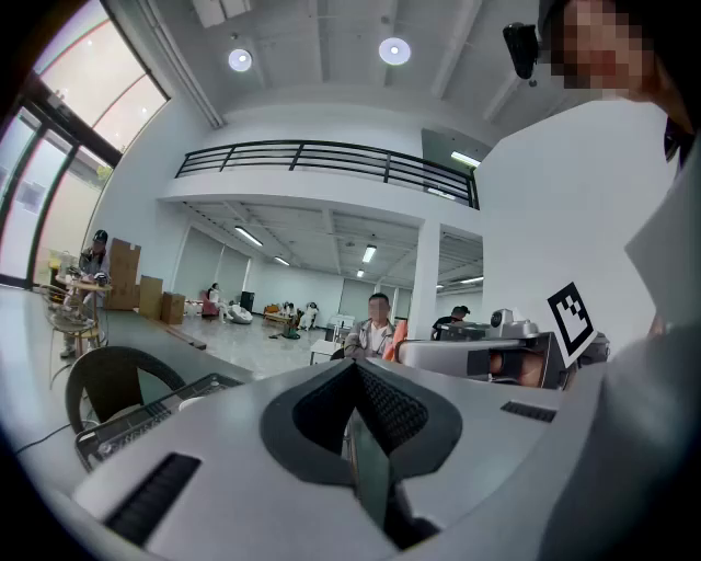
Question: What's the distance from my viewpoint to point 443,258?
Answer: 373.0 centimetres.

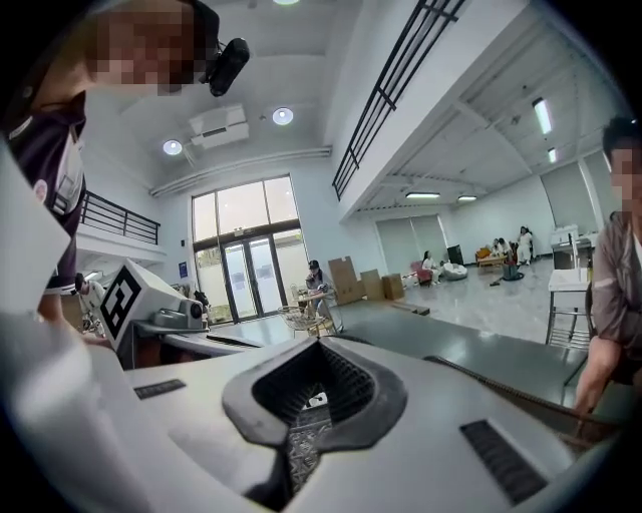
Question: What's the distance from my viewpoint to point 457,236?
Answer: 458.1 centimetres.

